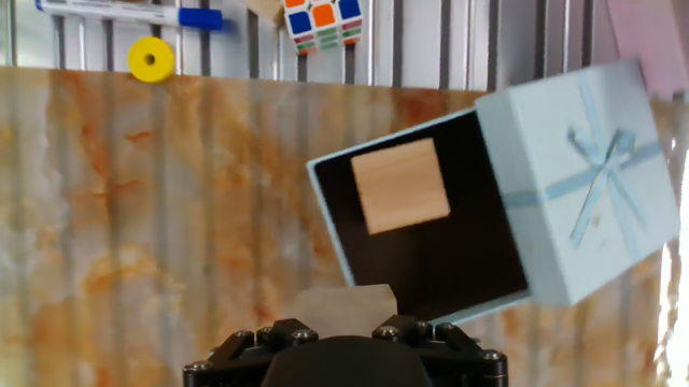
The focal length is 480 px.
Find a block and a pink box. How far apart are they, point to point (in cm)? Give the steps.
Block: pixel (398, 176), depth ≈ 35.1 cm
Pink box: pixel (649, 20), depth ≈ 35.4 cm
Gap in the image plane ≈ 21.5 cm
Depth gap = 35.4 - 35.1 = 0.3 cm
Distance = √(gap in the image plane² + depth gap²) = √(21.5² + 0.3²) = 21.5 cm
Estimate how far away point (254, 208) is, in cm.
41.2
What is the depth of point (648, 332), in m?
0.426
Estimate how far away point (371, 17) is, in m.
0.403
